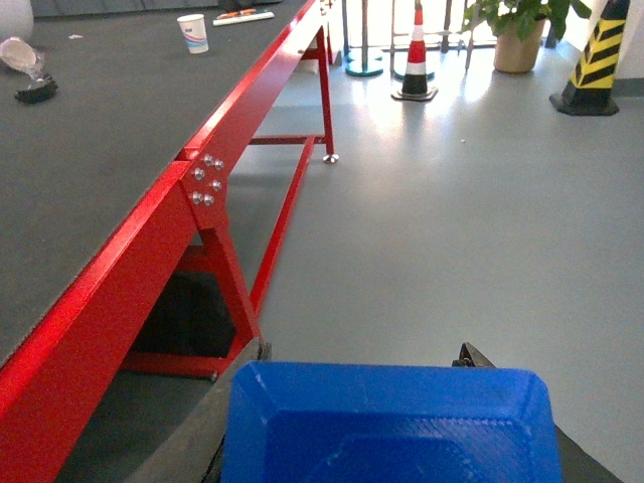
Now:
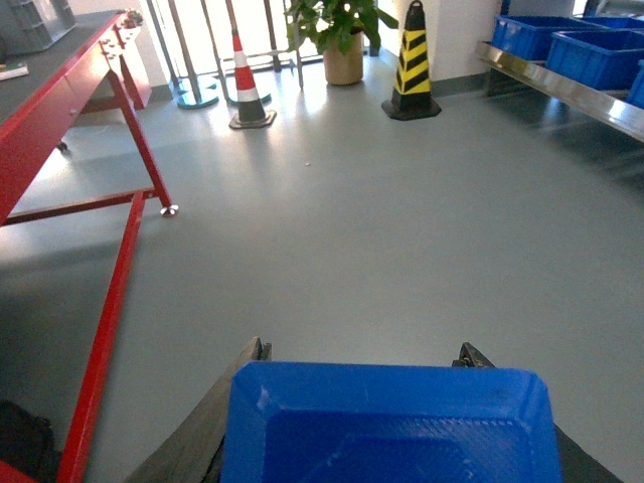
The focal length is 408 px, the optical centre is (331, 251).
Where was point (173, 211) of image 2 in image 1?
[333, 160]
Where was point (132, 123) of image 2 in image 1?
[323, 75]
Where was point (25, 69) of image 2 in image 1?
[271, 14]
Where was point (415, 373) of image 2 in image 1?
on the gripper
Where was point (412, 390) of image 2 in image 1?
on the gripper
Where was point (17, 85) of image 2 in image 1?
[266, 25]
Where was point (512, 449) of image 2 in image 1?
on the gripper
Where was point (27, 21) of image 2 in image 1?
out of view
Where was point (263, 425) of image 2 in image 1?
on the gripper
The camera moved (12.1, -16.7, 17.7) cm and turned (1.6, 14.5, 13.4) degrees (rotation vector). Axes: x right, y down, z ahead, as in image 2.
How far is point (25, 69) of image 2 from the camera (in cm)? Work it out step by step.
Match in image 1: (271, 14)
Lens distortion: small
Corrected for the turn = (271, 14) rotated by (-1.6, -14.5, -13.4) degrees = (104, 43)
Disparity in x = 104 - 25 = 79 px
Pixels from centre = 104 - 331 = -227 px
Depth = (focal length * move right - pixels from centre * move ahead) / disparity = (408 * 12.1 - (-227) * 17.7) / 79 = (4936.8 - (-4017.9)) / 79 = 8954.7 / 79 = 113.4 cm
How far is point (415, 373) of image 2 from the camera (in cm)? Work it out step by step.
Match in image 1: it moves with the camera, so can't triangulate
Depth ~ 6.5 cm
